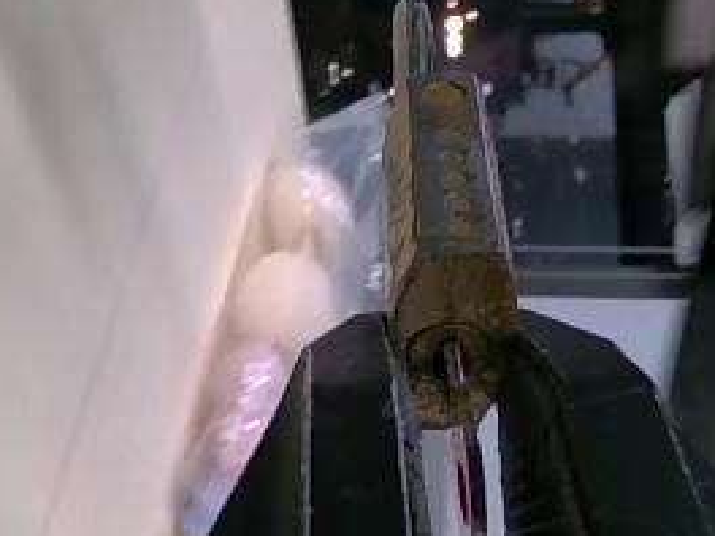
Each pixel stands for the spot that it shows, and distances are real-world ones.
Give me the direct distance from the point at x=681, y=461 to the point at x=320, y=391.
2.6 cm.
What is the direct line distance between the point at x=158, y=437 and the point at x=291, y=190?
19.7 cm.
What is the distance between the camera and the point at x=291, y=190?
56.8 cm.
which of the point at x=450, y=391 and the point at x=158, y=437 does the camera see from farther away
The point at x=158, y=437.
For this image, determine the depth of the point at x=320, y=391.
8.2 cm.
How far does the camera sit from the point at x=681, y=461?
7.3 cm.
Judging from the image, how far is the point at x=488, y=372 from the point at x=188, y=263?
37.0 cm.
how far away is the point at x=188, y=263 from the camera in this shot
45.6 cm.
